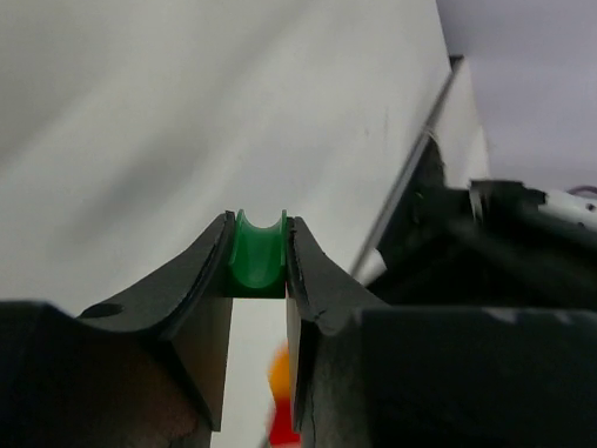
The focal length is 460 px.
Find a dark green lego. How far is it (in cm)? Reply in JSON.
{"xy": [257, 255], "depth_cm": 11.1}
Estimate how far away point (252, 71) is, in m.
0.338
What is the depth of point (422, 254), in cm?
18.5
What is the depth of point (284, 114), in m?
0.371
